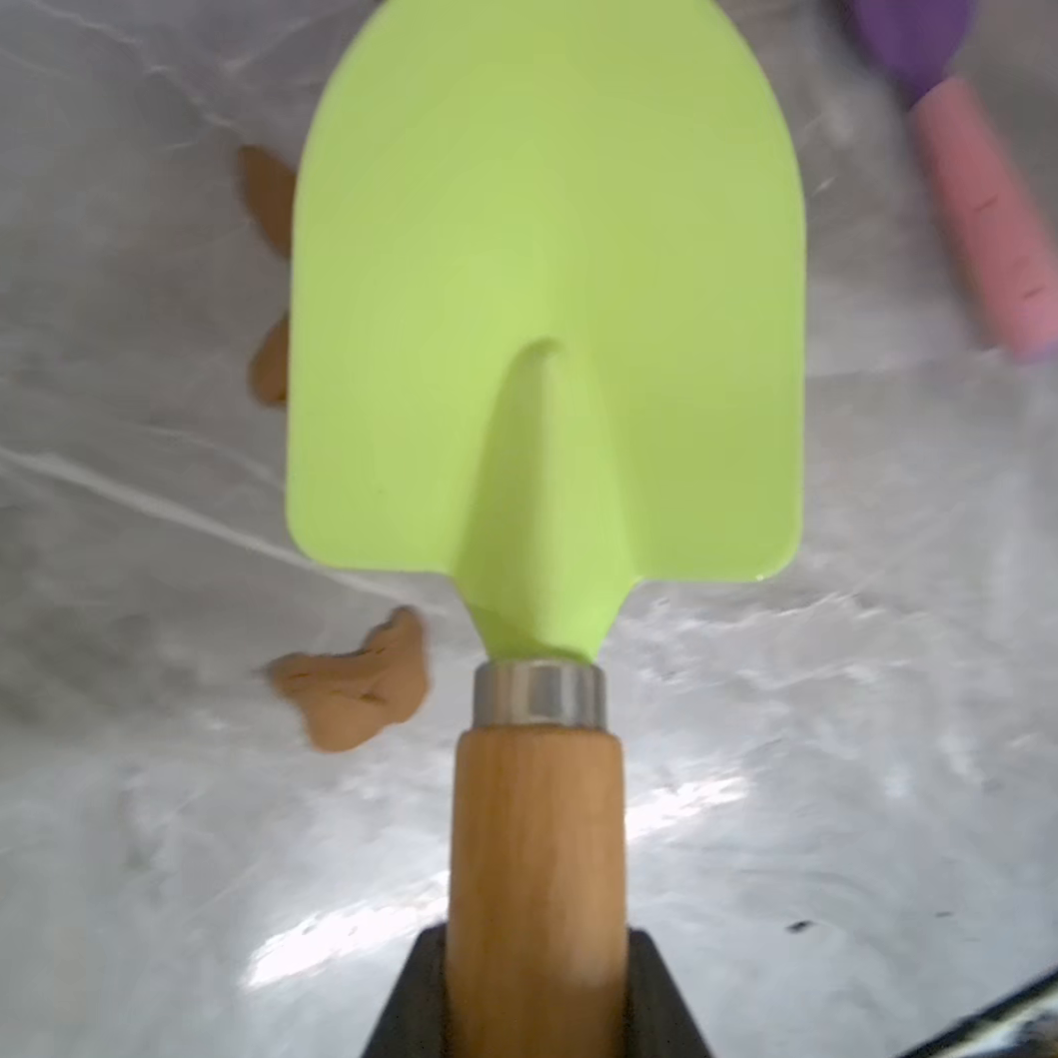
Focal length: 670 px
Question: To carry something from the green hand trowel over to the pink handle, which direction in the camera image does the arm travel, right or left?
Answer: Right

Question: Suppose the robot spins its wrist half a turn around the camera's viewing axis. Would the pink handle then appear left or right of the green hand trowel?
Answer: Left

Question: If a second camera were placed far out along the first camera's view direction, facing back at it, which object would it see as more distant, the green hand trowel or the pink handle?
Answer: The green hand trowel

